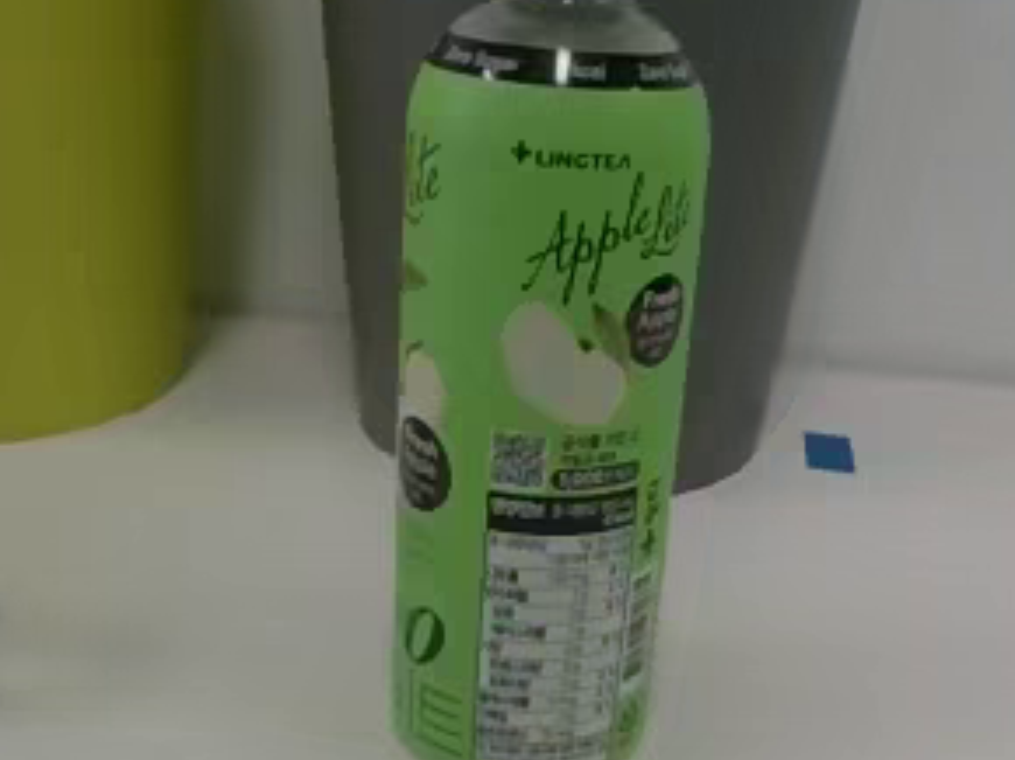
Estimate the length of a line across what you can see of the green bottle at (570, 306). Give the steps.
Real size ≈ 6.0 cm
Opposite edges: (405, 301), (691, 311)
Apparent size = √((691 − 405)² + (311 − 301)²) = 286 px
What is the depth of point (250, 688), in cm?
35.9
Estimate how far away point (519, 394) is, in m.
0.28
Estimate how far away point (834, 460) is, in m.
0.54
